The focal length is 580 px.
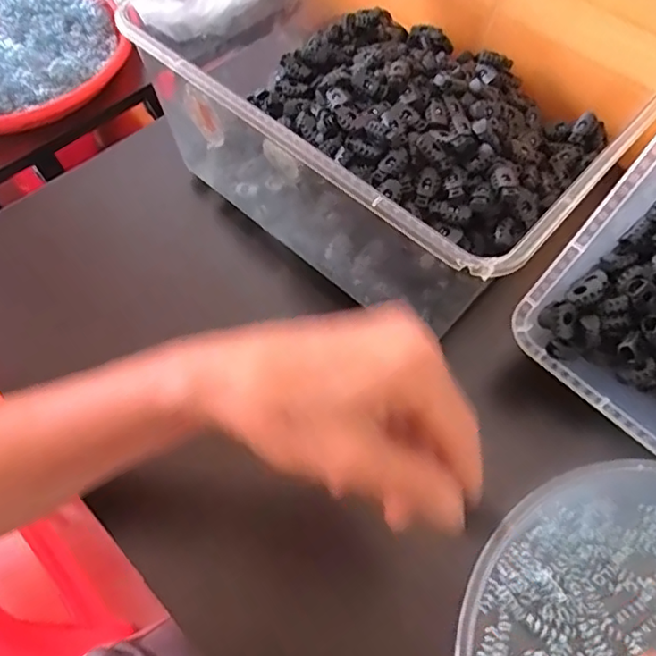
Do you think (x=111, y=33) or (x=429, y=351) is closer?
(x=429, y=351)

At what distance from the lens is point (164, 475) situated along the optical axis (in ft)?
1.46

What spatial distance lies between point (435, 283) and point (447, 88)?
153 millimetres

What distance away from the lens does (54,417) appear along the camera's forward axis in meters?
0.26

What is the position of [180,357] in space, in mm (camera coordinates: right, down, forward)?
(-60, 12, 231)

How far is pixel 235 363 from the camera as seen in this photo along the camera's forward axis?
0.22 metres

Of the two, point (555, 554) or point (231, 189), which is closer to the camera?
point (555, 554)

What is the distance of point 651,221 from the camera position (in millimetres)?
376

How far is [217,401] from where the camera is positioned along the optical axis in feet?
0.70

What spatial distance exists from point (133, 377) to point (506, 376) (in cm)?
31.0

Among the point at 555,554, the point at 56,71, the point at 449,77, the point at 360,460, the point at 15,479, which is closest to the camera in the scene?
the point at 360,460

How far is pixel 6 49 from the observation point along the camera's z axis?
1.651 ft

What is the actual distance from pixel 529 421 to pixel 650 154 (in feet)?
0.75

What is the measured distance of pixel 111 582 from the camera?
1.36 meters

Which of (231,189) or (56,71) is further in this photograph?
(56,71)

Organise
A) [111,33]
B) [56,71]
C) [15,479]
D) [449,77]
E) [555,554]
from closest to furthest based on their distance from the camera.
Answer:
[15,479] → [555,554] → [449,77] → [56,71] → [111,33]

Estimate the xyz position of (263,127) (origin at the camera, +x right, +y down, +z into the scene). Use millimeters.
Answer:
(-36, -112, 315)

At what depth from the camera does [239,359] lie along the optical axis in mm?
222

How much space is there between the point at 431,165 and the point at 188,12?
276mm

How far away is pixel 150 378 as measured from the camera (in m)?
0.23

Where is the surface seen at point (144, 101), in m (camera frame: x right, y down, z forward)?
(-0.180, -0.222, 0.544)

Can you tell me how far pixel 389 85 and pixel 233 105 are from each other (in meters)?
0.15

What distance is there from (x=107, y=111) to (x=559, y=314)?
435mm
